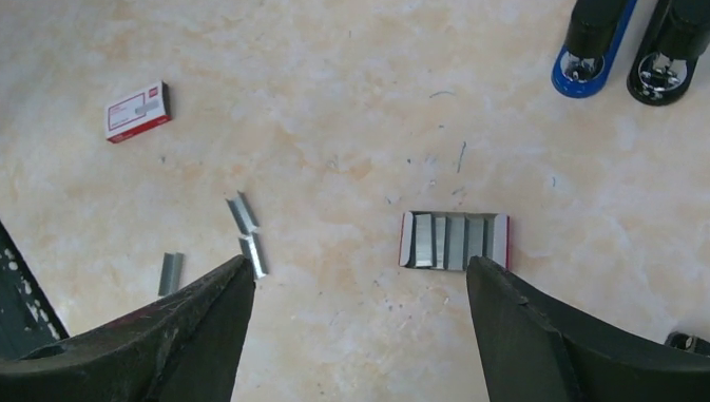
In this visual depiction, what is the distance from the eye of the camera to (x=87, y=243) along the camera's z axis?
0.429 meters

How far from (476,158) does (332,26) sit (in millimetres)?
180

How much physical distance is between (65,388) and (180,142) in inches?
15.49

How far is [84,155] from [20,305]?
0.151 meters

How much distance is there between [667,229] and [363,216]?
20.1 cm

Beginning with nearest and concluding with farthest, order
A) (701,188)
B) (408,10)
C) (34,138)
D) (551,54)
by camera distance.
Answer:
1. (701,188)
2. (551,54)
3. (408,10)
4. (34,138)

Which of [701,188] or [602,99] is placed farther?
[602,99]

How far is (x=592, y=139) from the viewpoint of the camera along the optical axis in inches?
11.95

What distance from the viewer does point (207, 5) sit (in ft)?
1.520

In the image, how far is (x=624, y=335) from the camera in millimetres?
81

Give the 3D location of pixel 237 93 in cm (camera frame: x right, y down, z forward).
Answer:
(-10.6, -9.7, 41.8)

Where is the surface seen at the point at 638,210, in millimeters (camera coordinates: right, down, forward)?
(181, 6, 282)

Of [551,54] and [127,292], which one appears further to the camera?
[127,292]

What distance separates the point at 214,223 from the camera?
1.273ft

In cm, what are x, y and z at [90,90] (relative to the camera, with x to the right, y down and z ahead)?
(-27.7, -11.6, 48.7)

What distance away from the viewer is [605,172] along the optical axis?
0.967 ft

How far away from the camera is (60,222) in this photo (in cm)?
44.8

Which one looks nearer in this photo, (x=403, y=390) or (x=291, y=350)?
(x=403, y=390)

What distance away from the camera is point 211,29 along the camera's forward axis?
0.452 metres

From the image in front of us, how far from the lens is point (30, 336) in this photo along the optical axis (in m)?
0.419

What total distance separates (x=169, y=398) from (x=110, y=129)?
0.421 m

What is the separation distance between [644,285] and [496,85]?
16.9 cm

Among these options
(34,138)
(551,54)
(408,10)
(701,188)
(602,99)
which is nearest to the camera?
(701,188)
